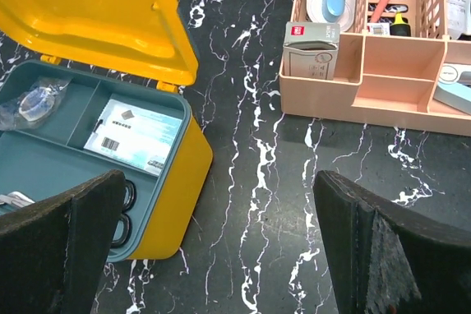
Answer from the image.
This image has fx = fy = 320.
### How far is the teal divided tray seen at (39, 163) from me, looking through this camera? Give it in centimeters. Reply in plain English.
The teal divided tray seen at (39, 163) sits about 32.6 centimeters away.

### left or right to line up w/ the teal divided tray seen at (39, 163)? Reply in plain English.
Left, no doubt.

